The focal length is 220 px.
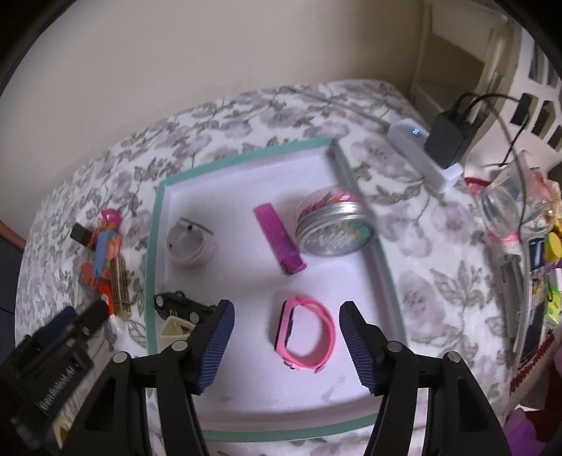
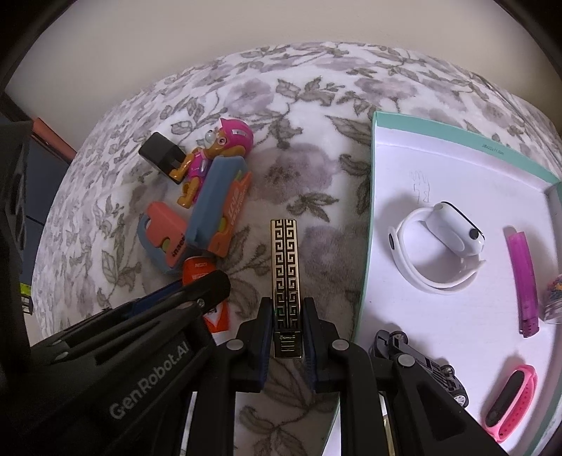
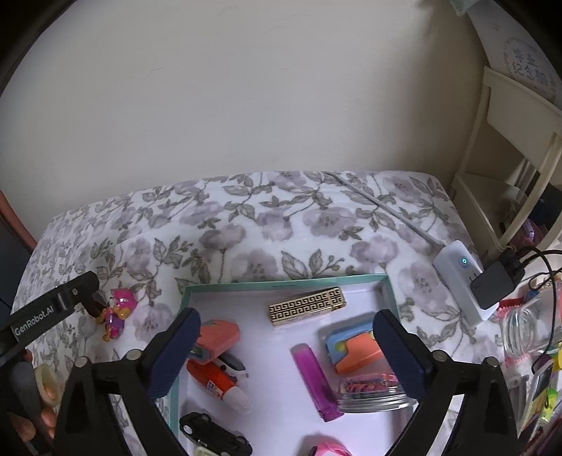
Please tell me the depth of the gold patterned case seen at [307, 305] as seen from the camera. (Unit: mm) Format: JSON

{"result_mm": 217}

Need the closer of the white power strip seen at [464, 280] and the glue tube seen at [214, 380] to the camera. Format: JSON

{"result": "glue tube"}

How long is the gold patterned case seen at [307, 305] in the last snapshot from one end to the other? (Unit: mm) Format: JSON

{"result_mm": 80}

